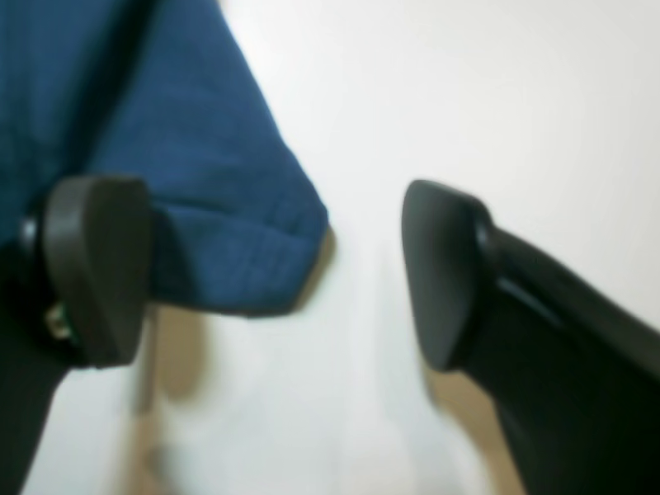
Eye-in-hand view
### Say the depth of the spot at column 503, row 393.
7.9 cm

### Pick the nearer of the spot at column 43, row 6 and the spot at column 492, row 331.
the spot at column 492, row 331

### What distance separates the spot at column 417, row 426 from the camera?
13.9 cm

### Depth of the spot at column 457, row 298 from the viewer?
8.2 cm

